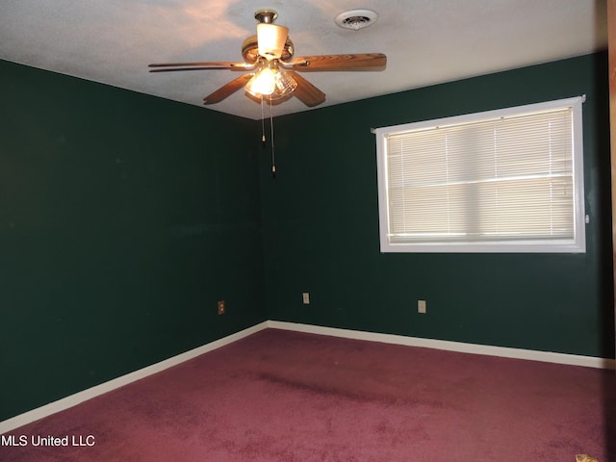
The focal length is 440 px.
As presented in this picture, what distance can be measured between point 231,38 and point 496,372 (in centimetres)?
298

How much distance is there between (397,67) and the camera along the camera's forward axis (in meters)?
3.28

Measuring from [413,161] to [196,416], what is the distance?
9.00 feet

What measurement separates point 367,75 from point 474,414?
2529 millimetres

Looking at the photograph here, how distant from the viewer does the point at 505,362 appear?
351cm

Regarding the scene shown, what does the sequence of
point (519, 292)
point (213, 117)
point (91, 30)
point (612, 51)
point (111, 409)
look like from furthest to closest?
point (213, 117) > point (519, 292) > point (111, 409) > point (91, 30) > point (612, 51)

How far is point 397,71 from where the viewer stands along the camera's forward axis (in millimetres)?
3379

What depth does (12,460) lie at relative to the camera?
2404 millimetres

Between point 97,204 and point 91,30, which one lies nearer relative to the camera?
point 91,30

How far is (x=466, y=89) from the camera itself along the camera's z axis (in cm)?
370

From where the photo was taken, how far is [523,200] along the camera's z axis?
3.53m

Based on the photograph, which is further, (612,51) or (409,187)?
(409,187)

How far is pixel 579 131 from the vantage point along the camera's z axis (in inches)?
128

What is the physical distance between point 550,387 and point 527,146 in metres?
1.81

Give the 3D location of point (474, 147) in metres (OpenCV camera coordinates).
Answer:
(1.41, -0.70, 3.71)

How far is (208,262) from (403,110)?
2.30 meters

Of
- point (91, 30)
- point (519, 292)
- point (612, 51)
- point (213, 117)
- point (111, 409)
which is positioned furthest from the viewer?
point (213, 117)

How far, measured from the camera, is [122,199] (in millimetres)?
3447

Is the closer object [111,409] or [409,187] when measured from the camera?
[111,409]

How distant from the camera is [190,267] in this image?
4.00 metres

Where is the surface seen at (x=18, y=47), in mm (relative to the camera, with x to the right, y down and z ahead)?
(-1706, -1081, 2590)

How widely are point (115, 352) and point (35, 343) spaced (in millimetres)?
607

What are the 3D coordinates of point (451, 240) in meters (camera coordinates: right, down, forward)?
(1.27, 0.08, 3.87)
